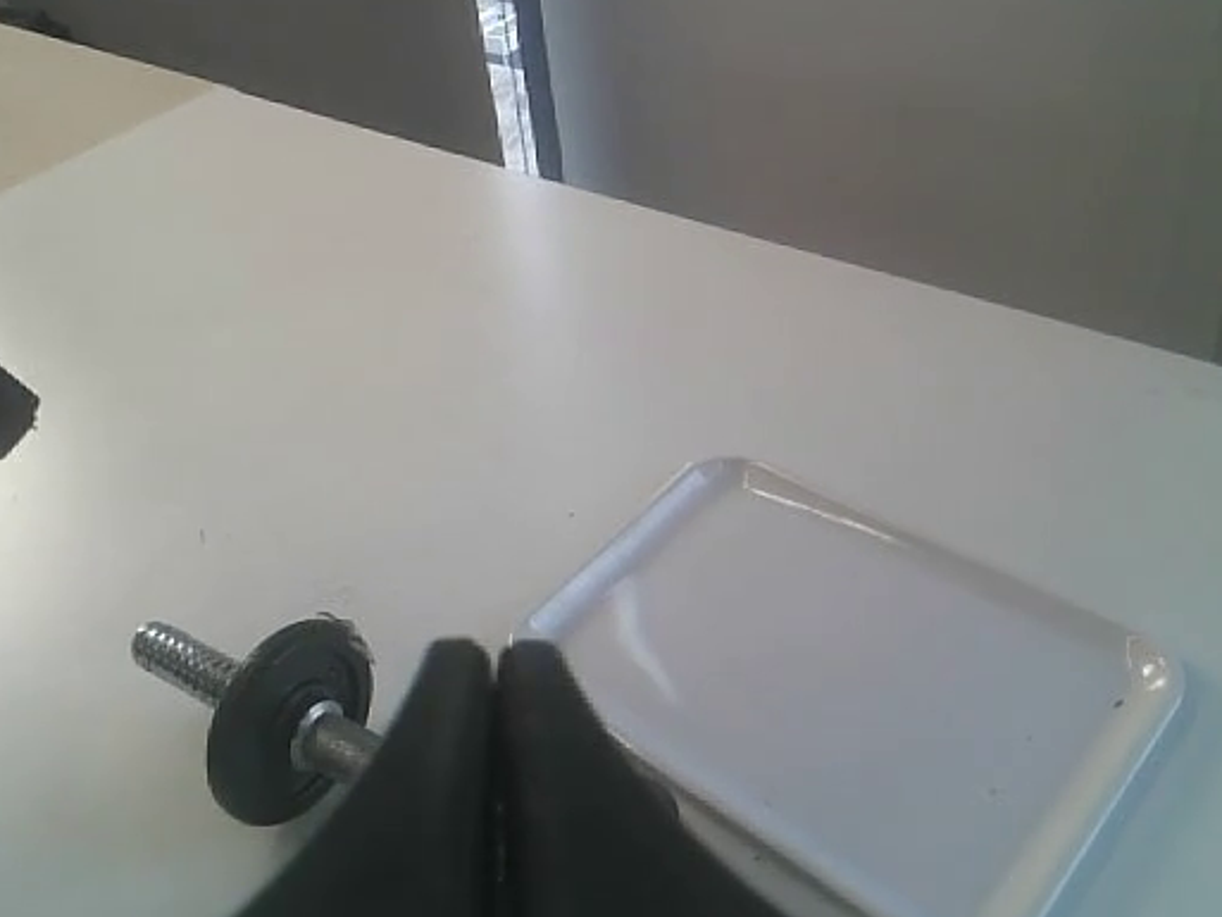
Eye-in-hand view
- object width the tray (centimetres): 25.9
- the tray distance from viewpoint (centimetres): 54.1
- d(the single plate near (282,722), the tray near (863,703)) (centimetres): 26.3
